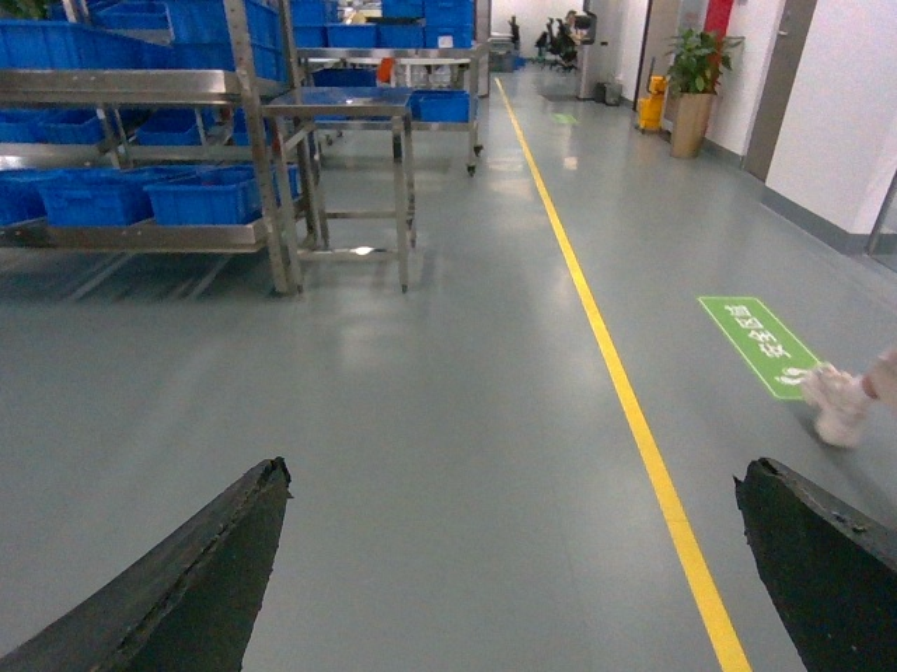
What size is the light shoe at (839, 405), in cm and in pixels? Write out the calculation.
Actual size: about 24.7 cm
Edge pixels: (823, 364), (855, 446)
Size in pixels = sqrt((855 - 823)^2 + (446 - 364)^2) = 88 px
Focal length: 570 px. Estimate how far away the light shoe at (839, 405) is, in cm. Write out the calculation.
Distance = focal length * actual size / size in pixels = 570 * 24.7 / 88 = 160.0 cm
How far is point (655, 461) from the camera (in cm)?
155.5
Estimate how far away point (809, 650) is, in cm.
8.5
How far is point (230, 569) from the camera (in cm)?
7.9
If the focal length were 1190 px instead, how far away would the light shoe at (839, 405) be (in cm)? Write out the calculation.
Distance = focal length * actual size / size in pixels = 1190 * 24.7 / 88 = 334.0 cm
